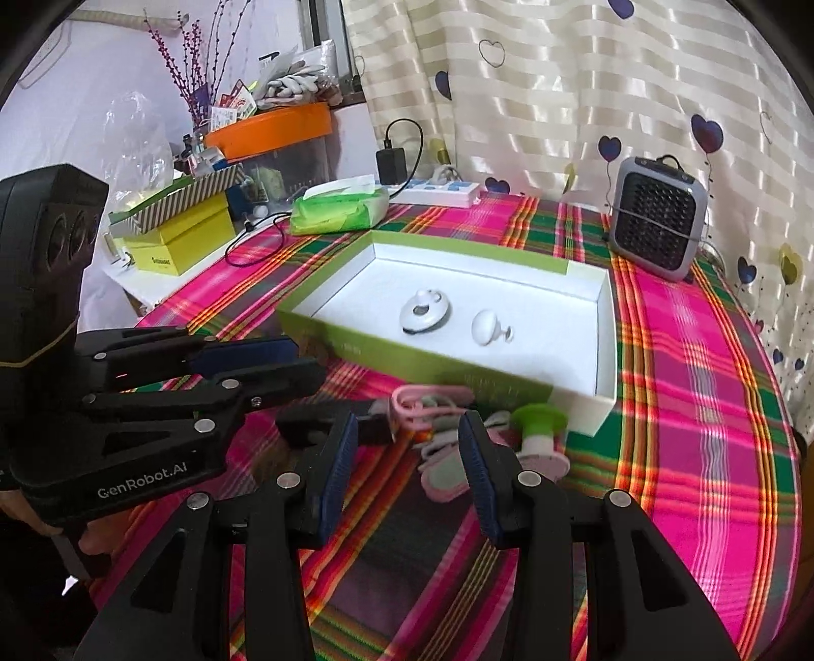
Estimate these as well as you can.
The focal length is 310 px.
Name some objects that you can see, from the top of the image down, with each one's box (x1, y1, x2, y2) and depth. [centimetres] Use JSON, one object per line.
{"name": "plastic bin with orange lid", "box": [205, 103, 332, 161], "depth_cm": 44.1}
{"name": "black power adapter", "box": [376, 140, 408, 186], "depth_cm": 47.7}
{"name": "green tissue pack", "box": [289, 175, 389, 235], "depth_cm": 40.4}
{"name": "white power strip", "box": [386, 179, 483, 208], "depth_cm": 44.7}
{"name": "yellow box", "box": [124, 193, 235, 276], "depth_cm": 39.0}
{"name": "white and green box", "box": [277, 231, 617, 436], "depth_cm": 21.1}
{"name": "white round plastic device", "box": [399, 289, 450, 335], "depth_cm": 23.0}
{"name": "green and white suction cup", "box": [510, 404, 570, 482], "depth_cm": 14.7}

